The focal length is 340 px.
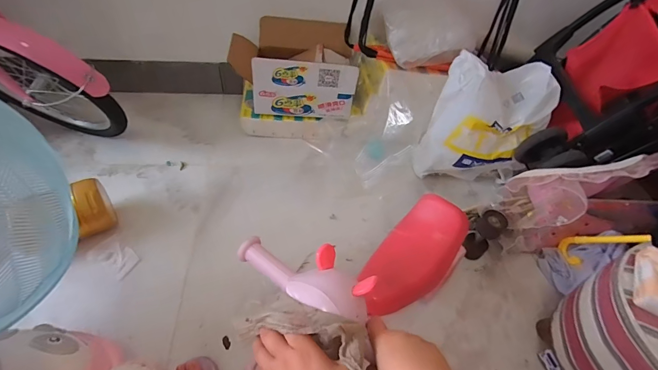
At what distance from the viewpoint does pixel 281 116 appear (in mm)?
1070

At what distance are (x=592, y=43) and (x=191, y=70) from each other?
1.223 m

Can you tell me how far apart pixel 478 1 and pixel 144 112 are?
1122 millimetres

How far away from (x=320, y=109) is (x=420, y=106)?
291 millimetres

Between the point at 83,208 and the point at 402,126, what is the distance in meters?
0.806

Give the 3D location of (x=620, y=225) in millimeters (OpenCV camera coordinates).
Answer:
(712, 100, 858)

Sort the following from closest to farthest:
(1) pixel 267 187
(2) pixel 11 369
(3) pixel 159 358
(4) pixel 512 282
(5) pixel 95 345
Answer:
(2) pixel 11 369 → (5) pixel 95 345 → (3) pixel 159 358 → (4) pixel 512 282 → (1) pixel 267 187

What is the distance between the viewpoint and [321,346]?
1.146ft

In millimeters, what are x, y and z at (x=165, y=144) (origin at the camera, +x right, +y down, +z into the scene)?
(-526, -129, 1087)

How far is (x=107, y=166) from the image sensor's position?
39.01 inches

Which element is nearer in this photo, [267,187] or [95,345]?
[95,345]

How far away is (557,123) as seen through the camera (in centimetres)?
91.5

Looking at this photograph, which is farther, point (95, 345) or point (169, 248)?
point (169, 248)

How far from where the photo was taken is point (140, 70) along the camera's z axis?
1.152 meters

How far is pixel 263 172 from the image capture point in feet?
3.384

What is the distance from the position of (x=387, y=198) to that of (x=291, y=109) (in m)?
0.410

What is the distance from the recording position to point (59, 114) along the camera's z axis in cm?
100.2

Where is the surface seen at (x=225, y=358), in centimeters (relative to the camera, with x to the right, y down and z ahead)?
(-21.9, 36.4, 70.6)

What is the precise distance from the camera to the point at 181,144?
1090 millimetres

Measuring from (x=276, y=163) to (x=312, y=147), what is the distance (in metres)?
0.132

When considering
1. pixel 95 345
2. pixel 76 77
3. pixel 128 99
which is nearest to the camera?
pixel 95 345

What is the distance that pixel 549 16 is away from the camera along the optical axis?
3.772ft
